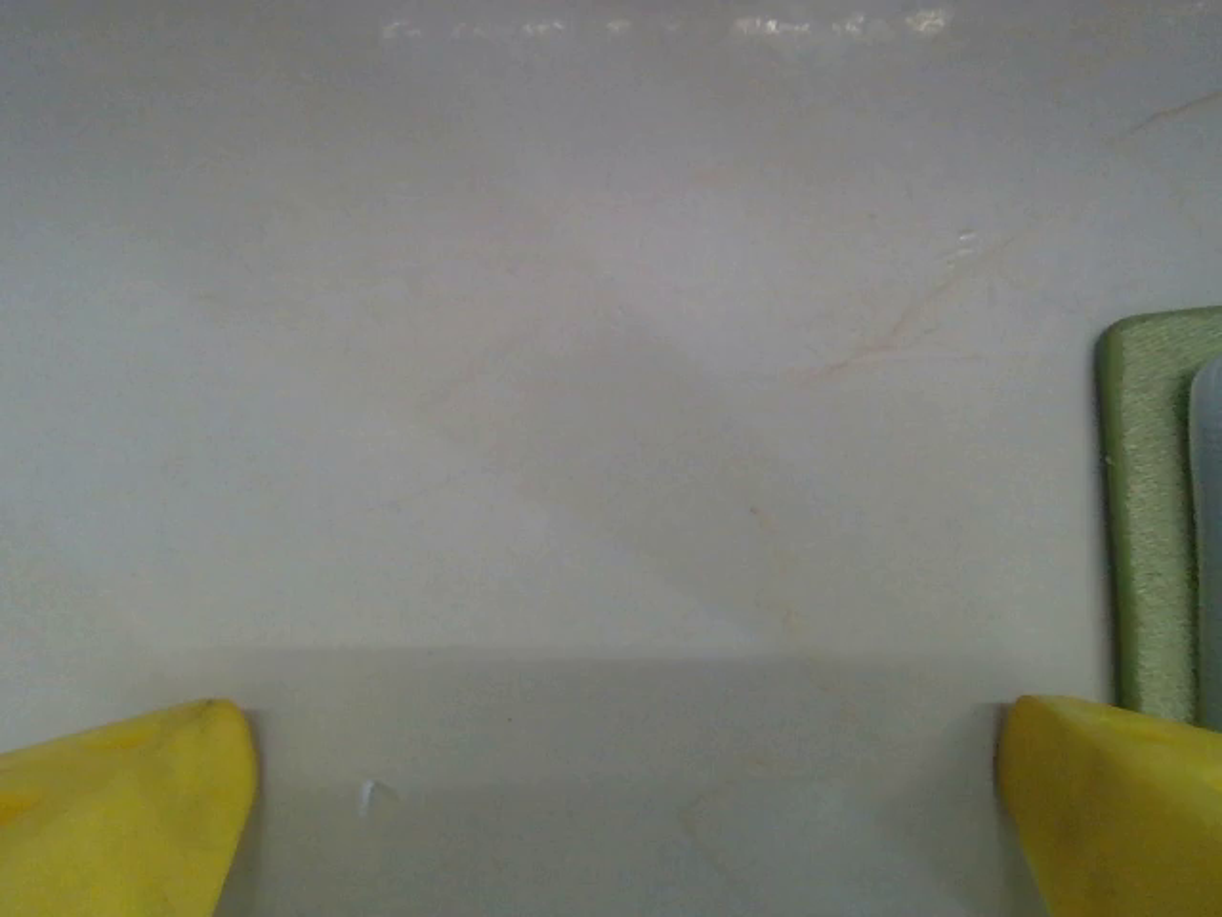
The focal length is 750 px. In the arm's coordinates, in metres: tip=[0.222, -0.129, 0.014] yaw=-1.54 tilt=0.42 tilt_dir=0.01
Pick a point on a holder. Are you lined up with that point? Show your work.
Holder: at (1152, 516)
Spot straight below the gripper: (624, 733)
Error right in the image ≈ 0.064 m
Error up in the image ≈ 0.027 m
Image right, in the arm's axes = (cos(yaw), sin(yaw)) = (cos(-1.54), sin(-1.54)) = (0.031, -1.000)
Image up, in the arm's axes = (-sin(yaw), cos(yaw)) = (1.000, 0.031)
Move = error right × image right + error up × image up = 0.064 × (0.031, -1.000) + 0.027 × (1.000, 0.031) = (0.029, -0.063) m
New position = tip + move = (0.222, -0.129) + (0.029, -0.063) = (0.251, -0.192) m
Distance to move = √(0.029² + (-0.063)²) = 0.069 m
Lined up (within 0.02 m)? 0.069 ≥ 0.02, so no
